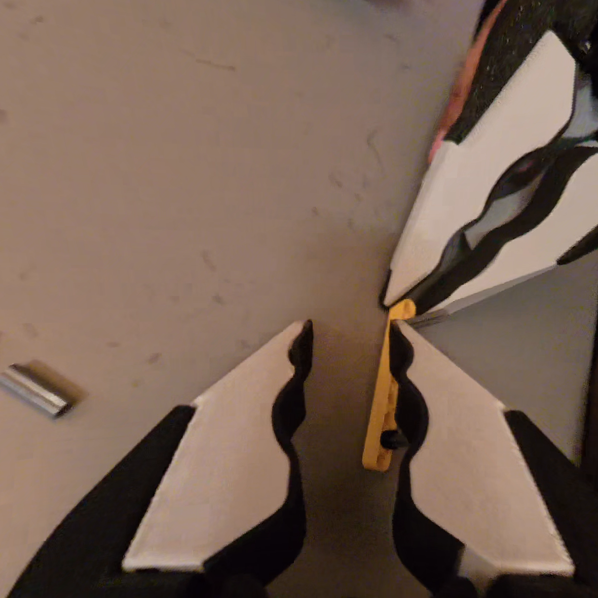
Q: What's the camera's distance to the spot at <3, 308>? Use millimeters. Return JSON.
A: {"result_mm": 125}
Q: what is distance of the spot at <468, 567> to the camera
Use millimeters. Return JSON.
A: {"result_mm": 55}
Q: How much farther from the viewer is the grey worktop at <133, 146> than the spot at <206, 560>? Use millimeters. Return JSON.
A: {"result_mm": 101}
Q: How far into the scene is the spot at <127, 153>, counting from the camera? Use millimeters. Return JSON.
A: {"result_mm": 159}
